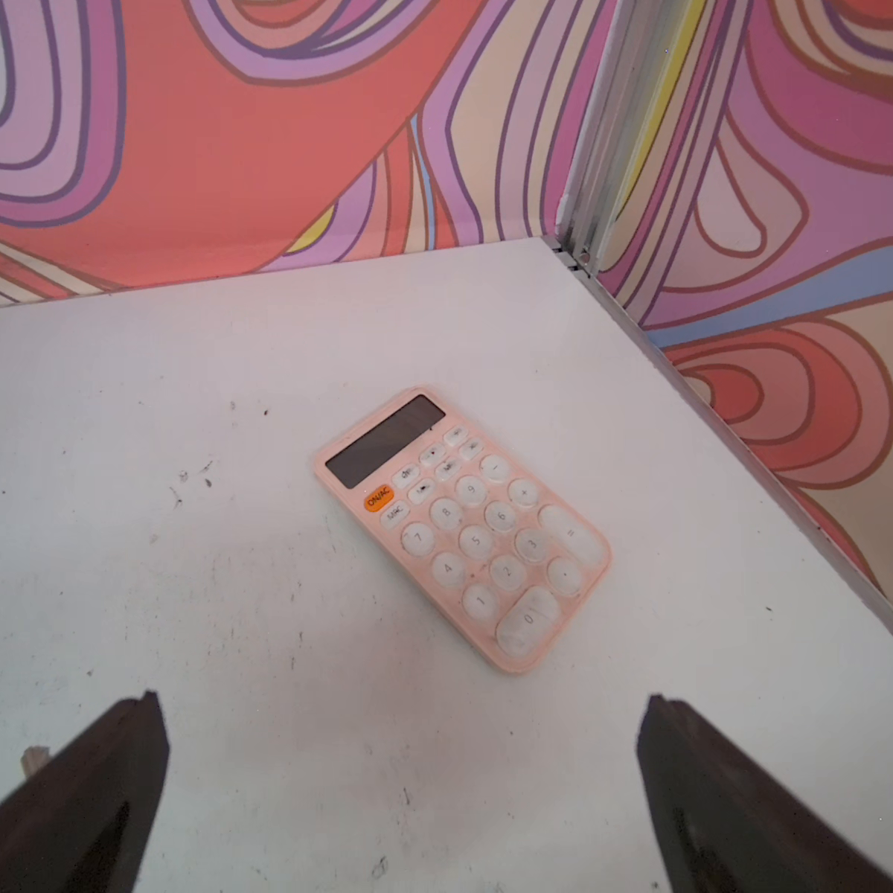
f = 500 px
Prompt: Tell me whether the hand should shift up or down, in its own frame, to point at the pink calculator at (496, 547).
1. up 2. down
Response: 2. down

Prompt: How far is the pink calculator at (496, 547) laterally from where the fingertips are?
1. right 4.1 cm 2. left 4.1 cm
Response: 1. right 4.1 cm

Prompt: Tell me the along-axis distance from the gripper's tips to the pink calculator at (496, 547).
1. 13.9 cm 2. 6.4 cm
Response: 1. 13.9 cm

